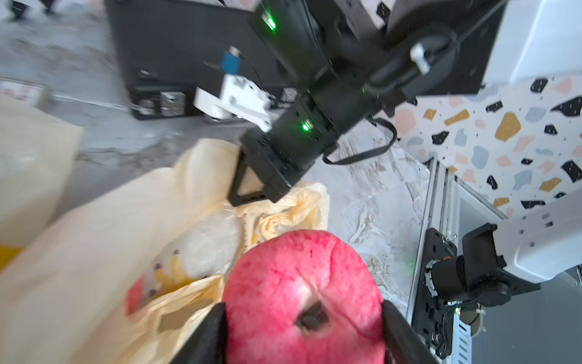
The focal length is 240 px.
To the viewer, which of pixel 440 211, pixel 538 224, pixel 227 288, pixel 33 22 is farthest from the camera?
pixel 440 211

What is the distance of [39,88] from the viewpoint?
0.319 m

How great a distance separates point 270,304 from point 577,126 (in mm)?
665

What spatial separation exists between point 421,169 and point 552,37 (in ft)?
1.547

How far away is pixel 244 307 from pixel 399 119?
0.603 metres

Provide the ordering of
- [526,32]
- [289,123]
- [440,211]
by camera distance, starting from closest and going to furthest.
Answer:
[526,32]
[289,123]
[440,211]

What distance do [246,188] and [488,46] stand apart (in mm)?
239

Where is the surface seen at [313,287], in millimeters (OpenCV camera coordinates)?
(8, 34, 83)

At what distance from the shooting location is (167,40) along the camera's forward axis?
36.7 cm

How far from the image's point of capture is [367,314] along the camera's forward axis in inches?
3.08

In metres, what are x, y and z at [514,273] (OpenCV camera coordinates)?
(0.278, 0.106, 0.279)

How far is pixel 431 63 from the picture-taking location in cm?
13.9

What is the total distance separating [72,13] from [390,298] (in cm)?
68.4

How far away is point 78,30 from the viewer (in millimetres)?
399

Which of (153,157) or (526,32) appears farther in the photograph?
(153,157)

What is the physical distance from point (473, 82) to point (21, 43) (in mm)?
556

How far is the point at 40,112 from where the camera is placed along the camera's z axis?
1.016ft

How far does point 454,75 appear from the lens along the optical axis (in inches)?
5.87

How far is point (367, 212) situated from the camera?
1.447 feet

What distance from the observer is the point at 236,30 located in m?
0.441

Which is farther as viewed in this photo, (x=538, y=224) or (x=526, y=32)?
(x=538, y=224)

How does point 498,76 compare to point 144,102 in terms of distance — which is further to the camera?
point 144,102

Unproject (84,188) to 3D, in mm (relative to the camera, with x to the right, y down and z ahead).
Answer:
(-246, 7, 298)
